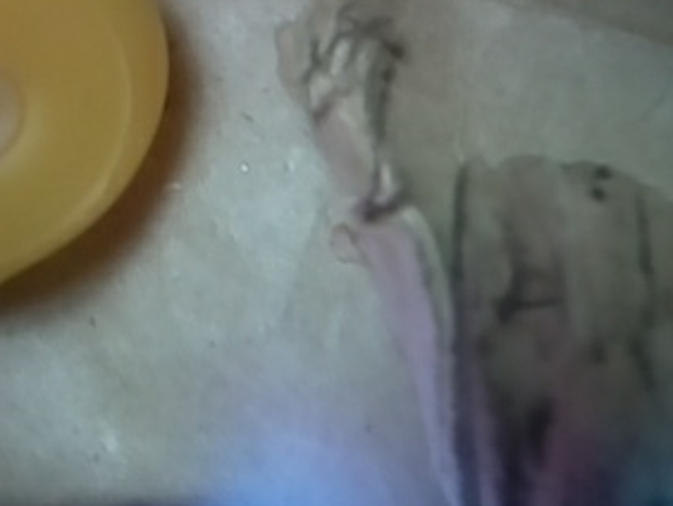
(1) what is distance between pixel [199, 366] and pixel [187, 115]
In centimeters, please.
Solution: 3.1 cm
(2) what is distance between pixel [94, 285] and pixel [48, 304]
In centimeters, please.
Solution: 0.6 cm
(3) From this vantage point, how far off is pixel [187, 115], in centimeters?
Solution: 10.1 cm
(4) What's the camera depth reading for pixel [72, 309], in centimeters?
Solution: 10.0 cm
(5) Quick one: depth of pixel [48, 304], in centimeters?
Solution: 10.1 cm
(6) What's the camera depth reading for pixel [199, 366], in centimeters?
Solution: 9.7 cm
